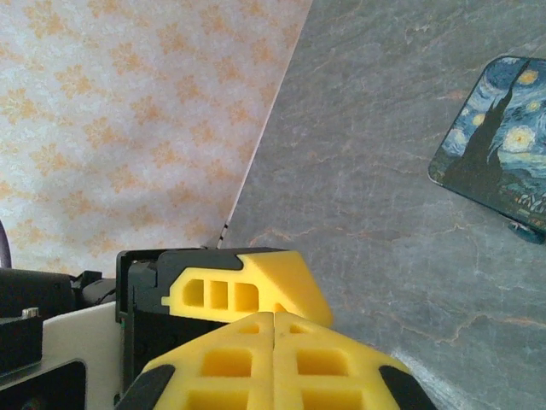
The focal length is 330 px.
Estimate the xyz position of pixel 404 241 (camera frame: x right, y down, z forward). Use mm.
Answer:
(160, 49, 414)

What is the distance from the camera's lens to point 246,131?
30.51 inches

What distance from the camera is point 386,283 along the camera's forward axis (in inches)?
16.54

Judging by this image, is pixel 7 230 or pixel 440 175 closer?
pixel 440 175

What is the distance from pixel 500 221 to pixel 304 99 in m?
0.400

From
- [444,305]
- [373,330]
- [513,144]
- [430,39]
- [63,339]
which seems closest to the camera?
[63,339]

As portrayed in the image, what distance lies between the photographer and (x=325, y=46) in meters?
0.617

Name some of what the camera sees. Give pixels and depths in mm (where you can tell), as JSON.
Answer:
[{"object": "padlock", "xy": [522, 229]}, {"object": "night-sky box", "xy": [498, 162], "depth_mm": 285}]

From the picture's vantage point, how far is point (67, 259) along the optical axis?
64.6 cm

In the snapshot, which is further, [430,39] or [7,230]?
[7,230]

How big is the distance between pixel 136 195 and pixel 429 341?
0.581m

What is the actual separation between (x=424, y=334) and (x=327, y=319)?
31.0 cm

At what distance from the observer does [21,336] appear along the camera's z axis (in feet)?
0.364

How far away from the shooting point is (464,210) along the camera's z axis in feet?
1.208

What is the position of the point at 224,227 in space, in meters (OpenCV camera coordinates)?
(-0.121, 0.060, 0.785)

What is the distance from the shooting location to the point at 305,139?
60.0 cm

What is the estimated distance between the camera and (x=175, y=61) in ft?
2.116

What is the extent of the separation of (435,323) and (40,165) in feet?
2.143
